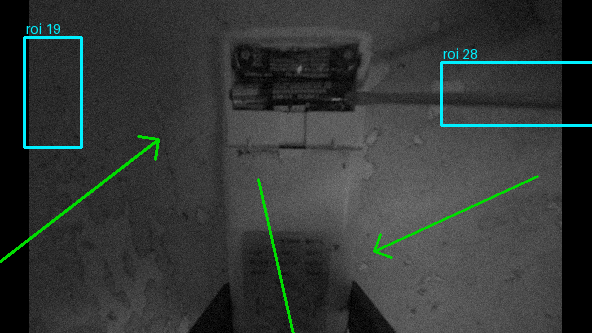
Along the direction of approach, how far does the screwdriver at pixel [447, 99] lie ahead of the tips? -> Approximately 2.1 centimetres.
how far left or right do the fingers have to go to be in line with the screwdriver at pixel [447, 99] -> 6.7 centimetres right.
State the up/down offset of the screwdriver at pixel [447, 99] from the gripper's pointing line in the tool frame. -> That's 8.2 centimetres up, gripper frame.
